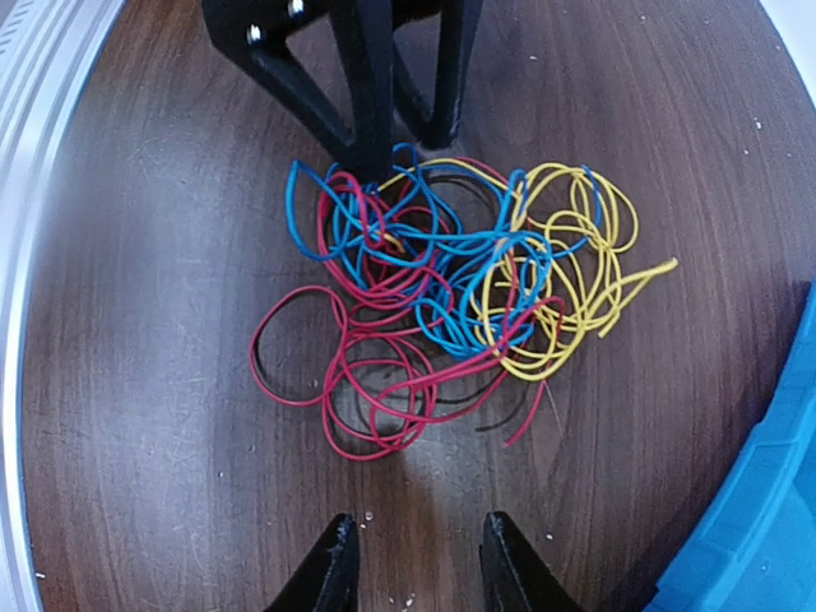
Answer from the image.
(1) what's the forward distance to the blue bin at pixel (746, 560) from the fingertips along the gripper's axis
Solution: 1.8cm
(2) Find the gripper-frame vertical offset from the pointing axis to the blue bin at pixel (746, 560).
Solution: 8.6cm down
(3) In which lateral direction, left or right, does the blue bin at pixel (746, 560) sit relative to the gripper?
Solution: Right
